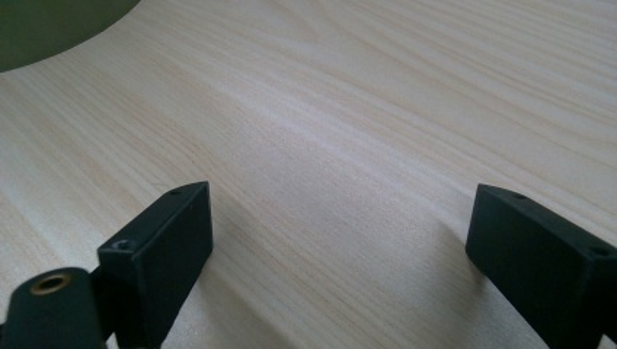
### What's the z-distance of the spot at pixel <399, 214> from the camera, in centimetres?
Close to 11.1 centimetres.

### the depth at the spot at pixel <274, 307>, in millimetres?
Approximately 97 millimetres.

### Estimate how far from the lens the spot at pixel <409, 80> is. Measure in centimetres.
About 13.9 centimetres from the camera.

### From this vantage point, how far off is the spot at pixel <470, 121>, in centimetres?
Close to 12.9 centimetres.

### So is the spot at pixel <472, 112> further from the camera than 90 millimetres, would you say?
Yep.

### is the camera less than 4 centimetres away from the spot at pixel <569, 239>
Nope.

